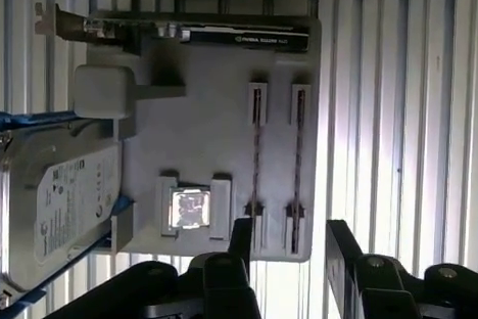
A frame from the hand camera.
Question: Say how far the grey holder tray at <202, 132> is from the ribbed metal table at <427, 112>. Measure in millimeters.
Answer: Approximately 198 mm.

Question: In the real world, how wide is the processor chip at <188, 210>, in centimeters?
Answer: Just about 3.5 cm.

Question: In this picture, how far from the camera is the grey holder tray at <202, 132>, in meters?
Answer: Close to 0.354 m.

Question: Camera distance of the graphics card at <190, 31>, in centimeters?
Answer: 27.8 cm, roughly.

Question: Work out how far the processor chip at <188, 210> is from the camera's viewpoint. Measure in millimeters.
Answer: Its depth is about 350 mm.

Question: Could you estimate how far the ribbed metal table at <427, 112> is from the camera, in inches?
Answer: It's 13.9 in away.

